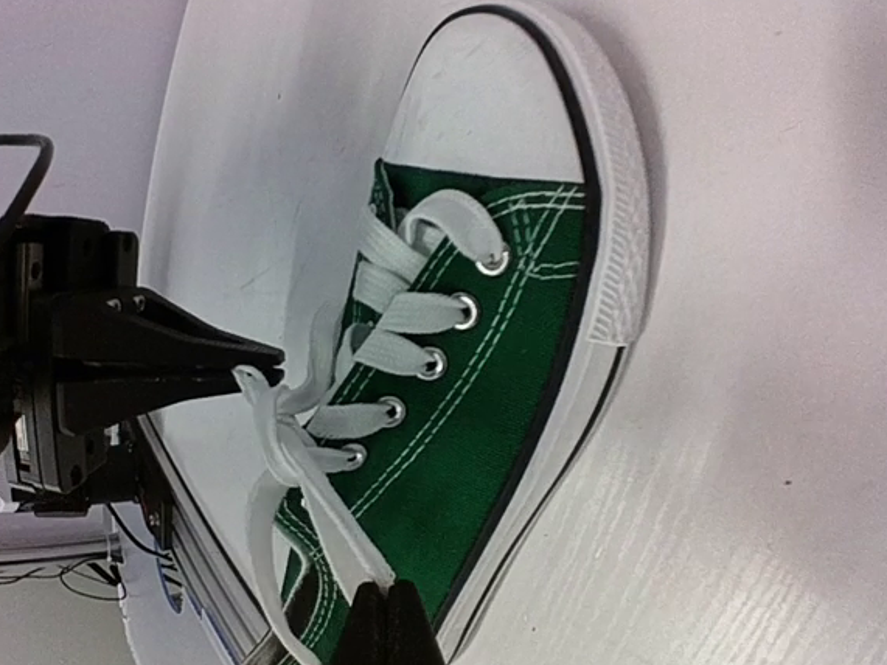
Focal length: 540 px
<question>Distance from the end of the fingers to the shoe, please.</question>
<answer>6.3 cm</answer>
